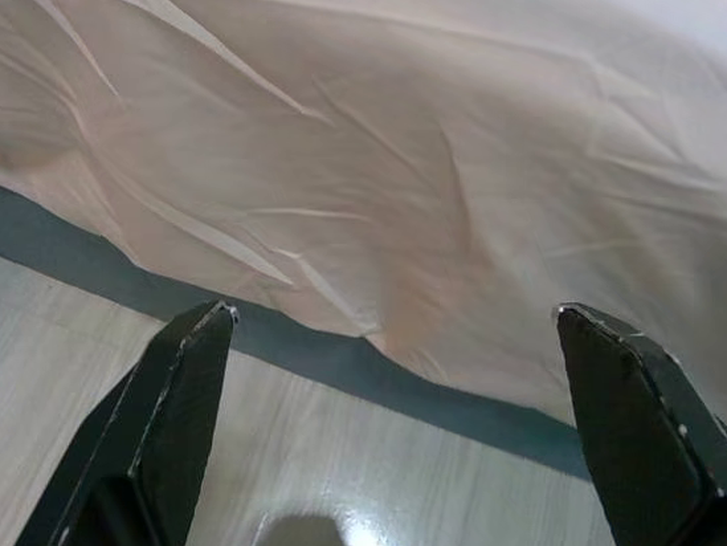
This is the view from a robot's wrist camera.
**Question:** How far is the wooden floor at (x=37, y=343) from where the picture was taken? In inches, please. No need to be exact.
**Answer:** 21 inches.

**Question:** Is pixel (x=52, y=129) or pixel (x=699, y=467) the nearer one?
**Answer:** Pixel (x=699, y=467).

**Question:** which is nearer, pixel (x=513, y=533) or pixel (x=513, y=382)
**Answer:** Pixel (x=513, y=382).

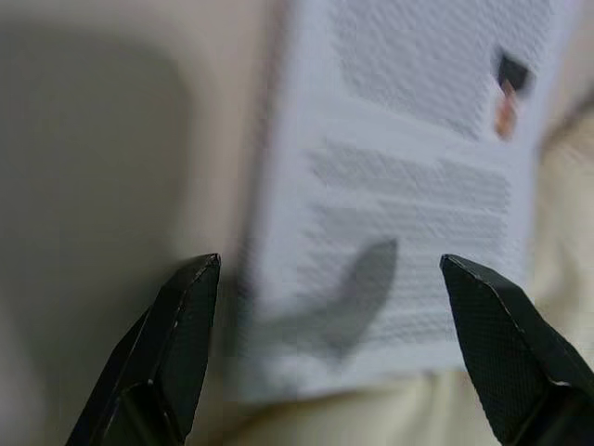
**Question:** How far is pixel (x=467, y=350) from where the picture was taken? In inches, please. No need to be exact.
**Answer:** 4 inches.

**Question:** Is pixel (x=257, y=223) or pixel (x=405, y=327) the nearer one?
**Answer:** Pixel (x=257, y=223).

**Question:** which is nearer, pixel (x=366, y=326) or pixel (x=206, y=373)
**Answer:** Pixel (x=206, y=373).

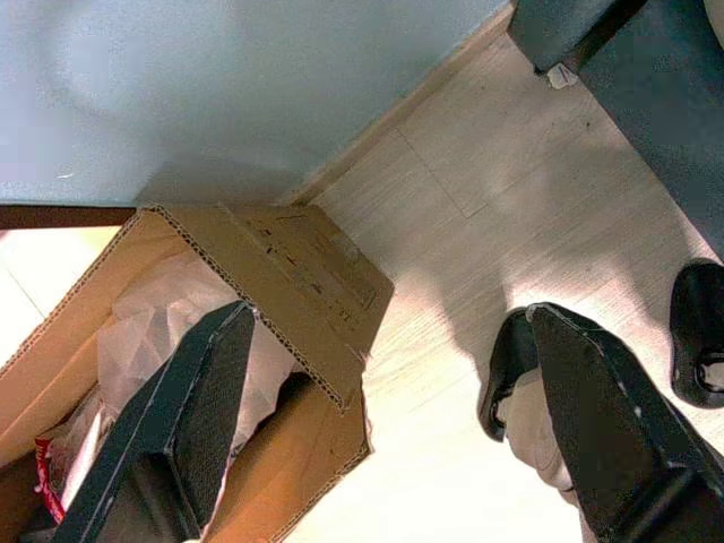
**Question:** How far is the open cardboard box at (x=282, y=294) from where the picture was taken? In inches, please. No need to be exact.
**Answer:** 12 inches.

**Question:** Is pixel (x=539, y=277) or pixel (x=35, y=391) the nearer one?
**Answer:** Pixel (x=35, y=391).

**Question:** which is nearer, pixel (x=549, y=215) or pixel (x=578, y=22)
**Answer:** Pixel (x=578, y=22).

